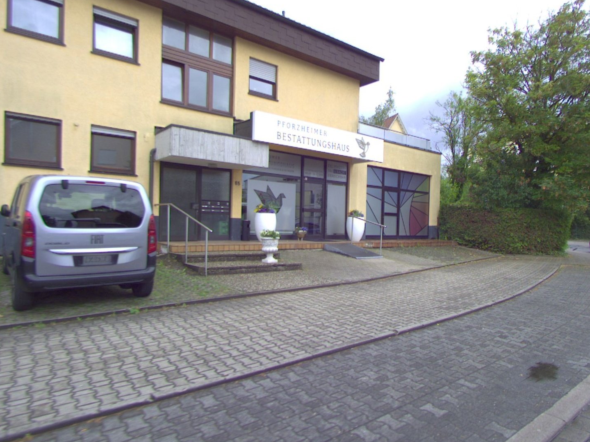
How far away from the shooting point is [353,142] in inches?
528

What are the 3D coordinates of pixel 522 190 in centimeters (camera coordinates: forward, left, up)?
(1563, -908, 118)

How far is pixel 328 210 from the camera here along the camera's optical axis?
49.1ft

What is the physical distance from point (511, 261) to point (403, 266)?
16.8ft

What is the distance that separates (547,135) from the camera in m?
16.6

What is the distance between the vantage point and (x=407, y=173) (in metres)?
17.6

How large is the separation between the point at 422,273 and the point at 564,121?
10.4m

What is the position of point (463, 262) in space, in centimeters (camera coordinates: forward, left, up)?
(1272, -544, -129)

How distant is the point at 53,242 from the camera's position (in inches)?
221

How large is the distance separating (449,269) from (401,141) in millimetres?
7508

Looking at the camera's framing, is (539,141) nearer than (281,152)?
No

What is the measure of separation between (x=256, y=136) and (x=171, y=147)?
2.36 metres

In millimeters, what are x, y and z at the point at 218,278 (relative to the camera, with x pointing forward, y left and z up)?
(8264, 1517, -1109)

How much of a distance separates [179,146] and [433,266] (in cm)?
746

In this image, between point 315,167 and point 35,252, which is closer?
point 35,252

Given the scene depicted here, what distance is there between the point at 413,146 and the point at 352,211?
5.19m

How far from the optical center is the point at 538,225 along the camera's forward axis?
15.8 m

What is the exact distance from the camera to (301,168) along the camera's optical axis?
46.3 ft

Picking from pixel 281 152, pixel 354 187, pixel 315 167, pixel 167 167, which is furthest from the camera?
pixel 354 187

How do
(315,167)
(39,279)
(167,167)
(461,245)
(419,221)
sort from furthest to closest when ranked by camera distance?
(419,221)
(461,245)
(315,167)
(167,167)
(39,279)

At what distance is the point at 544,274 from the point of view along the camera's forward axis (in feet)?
34.8

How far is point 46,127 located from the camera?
983cm

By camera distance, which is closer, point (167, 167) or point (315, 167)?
point (167, 167)
